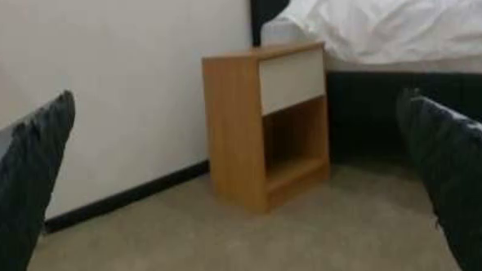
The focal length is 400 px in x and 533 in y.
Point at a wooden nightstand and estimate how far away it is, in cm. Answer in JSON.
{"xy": [266, 100], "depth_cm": 135.4}
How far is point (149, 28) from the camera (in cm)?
165.2
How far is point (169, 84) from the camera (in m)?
1.721
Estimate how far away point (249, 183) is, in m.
1.419
